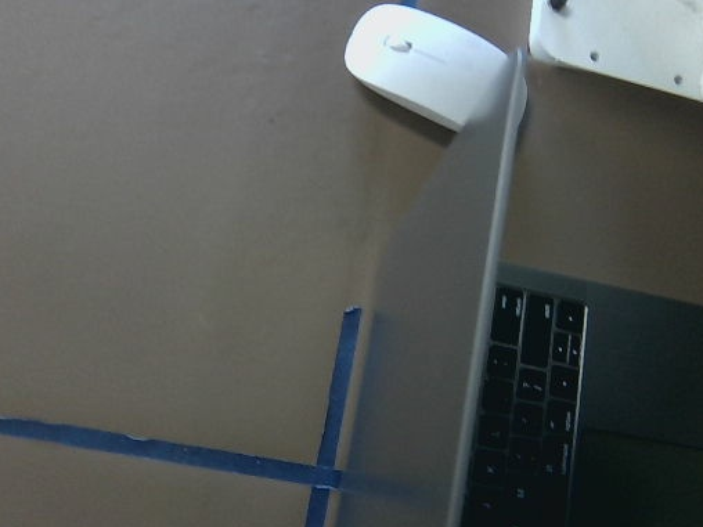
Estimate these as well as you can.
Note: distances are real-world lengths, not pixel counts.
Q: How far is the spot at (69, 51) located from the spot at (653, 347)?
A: 0.37 m
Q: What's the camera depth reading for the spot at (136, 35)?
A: 0.36 m
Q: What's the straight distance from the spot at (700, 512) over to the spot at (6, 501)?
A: 0.36 m
